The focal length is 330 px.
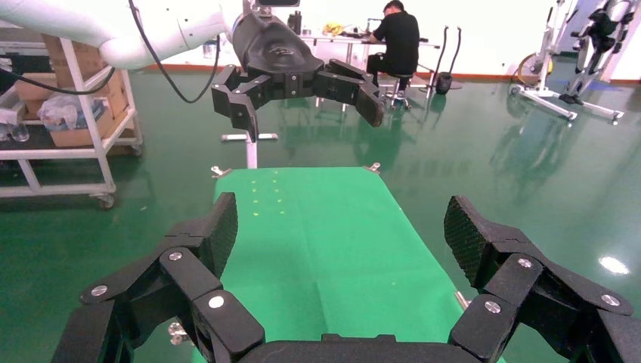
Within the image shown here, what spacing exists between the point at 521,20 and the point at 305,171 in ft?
13.87

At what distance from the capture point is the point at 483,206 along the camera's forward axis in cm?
202.8

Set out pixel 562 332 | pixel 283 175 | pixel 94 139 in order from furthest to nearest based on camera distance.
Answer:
pixel 94 139
pixel 283 175
pixel 562 332

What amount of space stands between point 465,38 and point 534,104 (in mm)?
1154

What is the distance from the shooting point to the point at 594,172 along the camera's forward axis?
2.46 metres

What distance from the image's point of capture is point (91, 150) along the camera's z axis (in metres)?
1.55

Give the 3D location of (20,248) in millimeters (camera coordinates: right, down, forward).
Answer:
(-1343, 281, 1453)

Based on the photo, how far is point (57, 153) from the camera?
1523 millimetres

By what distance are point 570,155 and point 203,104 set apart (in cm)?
315.9

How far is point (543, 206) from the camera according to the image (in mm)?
2059

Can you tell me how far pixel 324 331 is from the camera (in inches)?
25.35

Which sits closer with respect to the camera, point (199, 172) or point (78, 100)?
point (78, 100)

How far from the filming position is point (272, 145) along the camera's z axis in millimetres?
2589

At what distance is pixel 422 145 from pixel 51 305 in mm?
2459

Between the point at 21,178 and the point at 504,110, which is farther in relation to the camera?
the point at 504,110

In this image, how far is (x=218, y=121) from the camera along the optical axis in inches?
106.25

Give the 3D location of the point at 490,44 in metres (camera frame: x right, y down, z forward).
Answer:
(2.104, -1.754, 4.092)

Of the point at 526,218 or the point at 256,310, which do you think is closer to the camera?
the point at 256,310

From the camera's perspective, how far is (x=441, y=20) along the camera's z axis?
3866 millimetres

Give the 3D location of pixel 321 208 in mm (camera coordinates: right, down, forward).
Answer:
(-3, 69, 984)

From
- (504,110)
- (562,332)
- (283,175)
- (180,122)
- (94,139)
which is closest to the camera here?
(562,332)

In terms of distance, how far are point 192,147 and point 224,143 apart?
22.2cm

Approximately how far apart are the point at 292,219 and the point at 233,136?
5.474 ft
